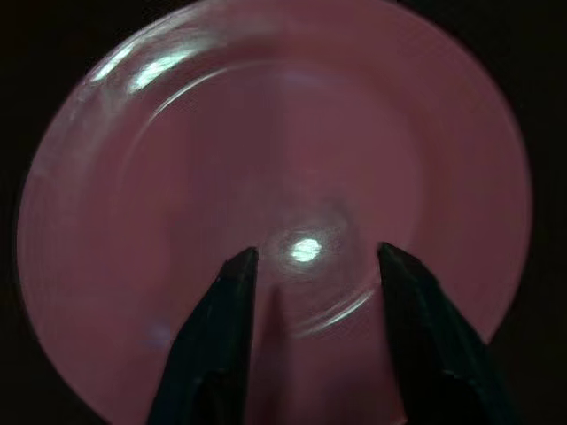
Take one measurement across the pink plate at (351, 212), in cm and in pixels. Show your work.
Real size ≈ 21.2 cm
Opposite edges: (20, 212), (530, 212)
Apparent size = 530 - 20 = 510 px
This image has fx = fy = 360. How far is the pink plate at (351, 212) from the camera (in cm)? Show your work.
Distance = focal length × real size / apparent size = 360 × 21.2 / 510 = 15.0 cm
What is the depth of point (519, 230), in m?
0.13
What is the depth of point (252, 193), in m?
0.16
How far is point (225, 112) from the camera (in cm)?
17.2
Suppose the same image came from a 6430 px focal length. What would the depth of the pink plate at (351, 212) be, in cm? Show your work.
Distance = focal length × real size / apparent size = 6430 × 21.2 / 510 = 267.3 cm
